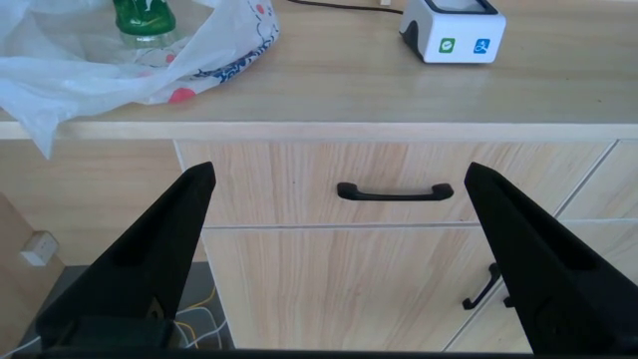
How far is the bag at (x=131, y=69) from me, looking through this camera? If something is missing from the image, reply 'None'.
Estimated at 29.8 cm.
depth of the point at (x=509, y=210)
The camera is 10.3 cm from the point at (x=509, y=210).
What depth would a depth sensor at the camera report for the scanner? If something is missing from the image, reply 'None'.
Approximately 38.8 cm.
